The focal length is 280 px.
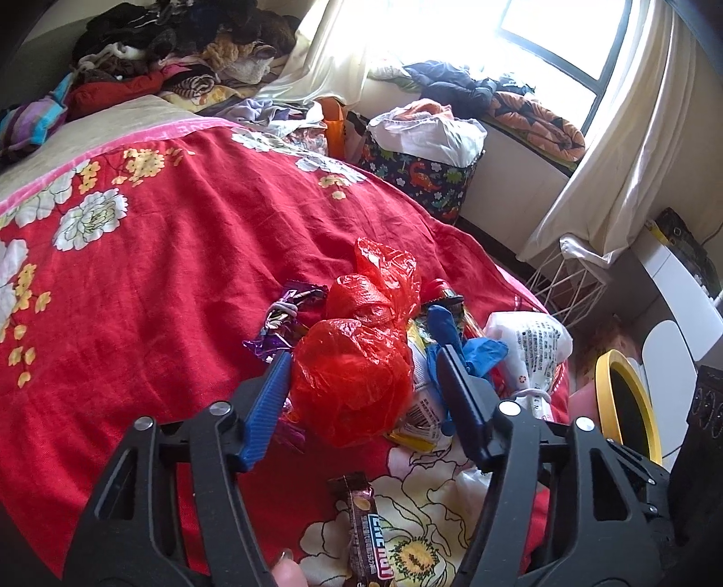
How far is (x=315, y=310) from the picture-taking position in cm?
17.8

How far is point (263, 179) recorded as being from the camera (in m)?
0.307

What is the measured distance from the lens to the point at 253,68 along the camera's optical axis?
1049 millimetres

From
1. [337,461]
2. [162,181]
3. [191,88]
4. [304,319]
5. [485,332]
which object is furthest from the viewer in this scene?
[191,88]

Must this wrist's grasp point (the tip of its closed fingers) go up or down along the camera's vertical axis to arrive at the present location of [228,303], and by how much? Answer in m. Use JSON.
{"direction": "up", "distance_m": 0.025}

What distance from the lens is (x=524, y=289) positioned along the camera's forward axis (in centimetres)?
36.7

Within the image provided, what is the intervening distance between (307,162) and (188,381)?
361mm

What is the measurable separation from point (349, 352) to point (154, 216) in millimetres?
258

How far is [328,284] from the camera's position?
22.5 centimetres

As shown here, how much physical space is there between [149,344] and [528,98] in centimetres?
165.5

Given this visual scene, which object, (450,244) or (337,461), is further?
(450,244)

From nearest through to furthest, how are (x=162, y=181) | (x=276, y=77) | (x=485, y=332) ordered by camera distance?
(x=485, y=332)
(x=162, y=181)
(x=276, y=77)

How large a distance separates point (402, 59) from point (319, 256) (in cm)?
186.2

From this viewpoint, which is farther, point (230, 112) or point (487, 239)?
point (487, 239)

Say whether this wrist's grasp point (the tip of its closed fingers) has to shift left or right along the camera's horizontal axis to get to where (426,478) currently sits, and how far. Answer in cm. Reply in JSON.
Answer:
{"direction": "right", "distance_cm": 3.9}

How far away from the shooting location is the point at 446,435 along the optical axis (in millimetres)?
138

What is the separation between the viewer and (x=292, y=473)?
11.6cm

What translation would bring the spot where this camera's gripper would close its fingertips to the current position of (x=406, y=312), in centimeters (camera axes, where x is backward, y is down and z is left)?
(-3.2, -2.0, -2.7)

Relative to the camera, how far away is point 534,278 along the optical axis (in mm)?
1210

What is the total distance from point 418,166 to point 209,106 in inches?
42.82

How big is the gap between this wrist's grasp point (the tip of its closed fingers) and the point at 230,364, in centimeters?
7.7

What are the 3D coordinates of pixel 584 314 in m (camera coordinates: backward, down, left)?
(-1.046, 0.131, -1.102)

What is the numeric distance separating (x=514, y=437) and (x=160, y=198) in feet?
1.173

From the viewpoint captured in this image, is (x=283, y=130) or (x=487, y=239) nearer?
(x=283, y=130)

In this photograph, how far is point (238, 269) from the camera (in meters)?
0.187

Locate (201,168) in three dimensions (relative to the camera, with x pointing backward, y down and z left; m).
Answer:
(-0.307, -0.162, 0.216)

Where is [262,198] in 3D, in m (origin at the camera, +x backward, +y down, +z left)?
(-0.279, -0.097, 0.107)
